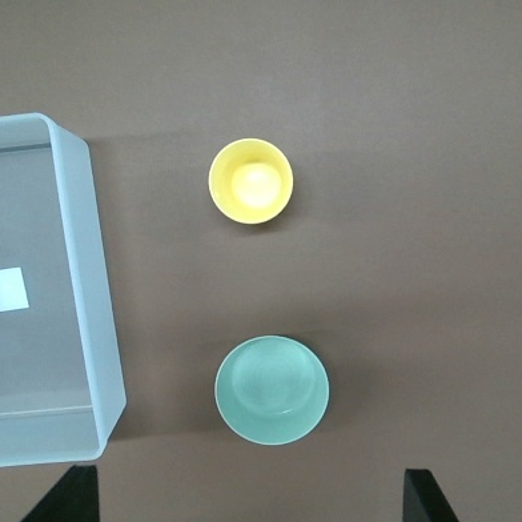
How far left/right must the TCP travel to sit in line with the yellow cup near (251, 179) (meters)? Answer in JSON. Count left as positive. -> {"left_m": 0.028}
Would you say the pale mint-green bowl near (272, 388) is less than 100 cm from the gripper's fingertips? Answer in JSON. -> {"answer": true}
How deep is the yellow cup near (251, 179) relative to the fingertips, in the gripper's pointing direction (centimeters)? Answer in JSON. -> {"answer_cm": 39.5}
